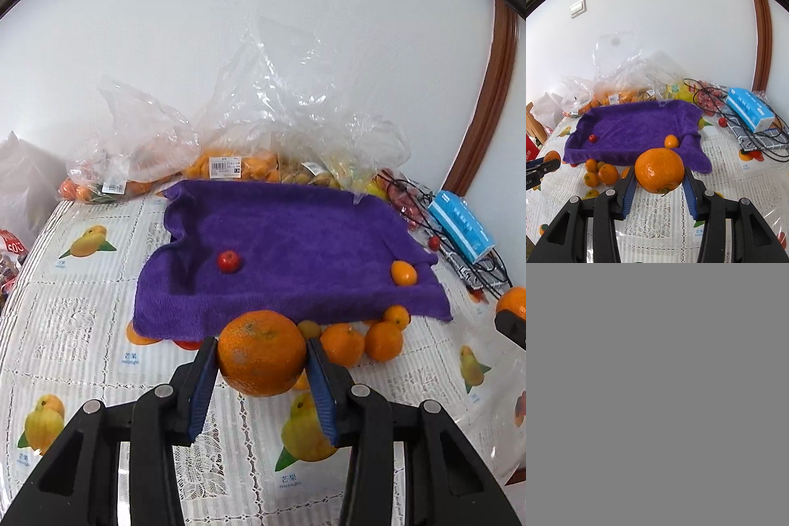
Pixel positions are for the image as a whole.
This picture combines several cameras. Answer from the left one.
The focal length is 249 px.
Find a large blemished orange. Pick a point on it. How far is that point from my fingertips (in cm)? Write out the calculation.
Where the fingertips would meet: pixel (260, 345), depth ≈ 13.1 cm
Large blemished orange: pixel (261, 352), depth ≈ 10.1 cm
Ahead = object depth - fingertip depth = 10.1 - 13.1 = -3.0 cm
Right of the fingertips ≈ 0.0 cm
Down from the fingertips ≈ -0.5 cm
Distance = sqrt(ahead^2 + right^2 + down^2) = sqrt((-3.0)^2 + 0.0^2 + (-0.5)^2) = 3.0 cm
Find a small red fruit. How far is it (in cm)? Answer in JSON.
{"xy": [229, 261], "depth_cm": 26.0}
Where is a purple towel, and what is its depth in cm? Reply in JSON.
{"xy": [290, 251], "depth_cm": 30.7}
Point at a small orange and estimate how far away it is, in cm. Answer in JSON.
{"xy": [403, 272], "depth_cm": 28.2}
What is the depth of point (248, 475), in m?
0.148
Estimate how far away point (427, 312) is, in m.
0.272
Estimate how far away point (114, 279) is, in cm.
24.7
